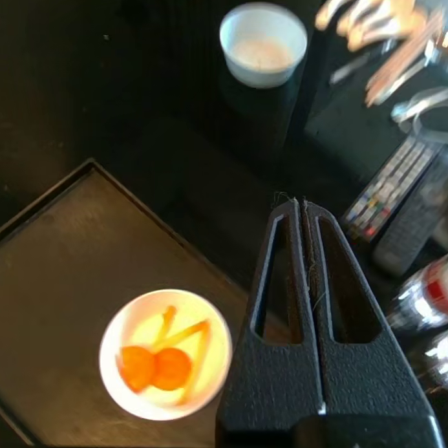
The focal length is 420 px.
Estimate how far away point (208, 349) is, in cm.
44.1
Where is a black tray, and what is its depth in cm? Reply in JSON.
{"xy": [15, 310], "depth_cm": 44.2}
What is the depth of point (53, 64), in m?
0.59
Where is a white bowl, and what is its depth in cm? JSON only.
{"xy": [132, 328], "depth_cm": 44.1}
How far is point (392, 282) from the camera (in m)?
0.52
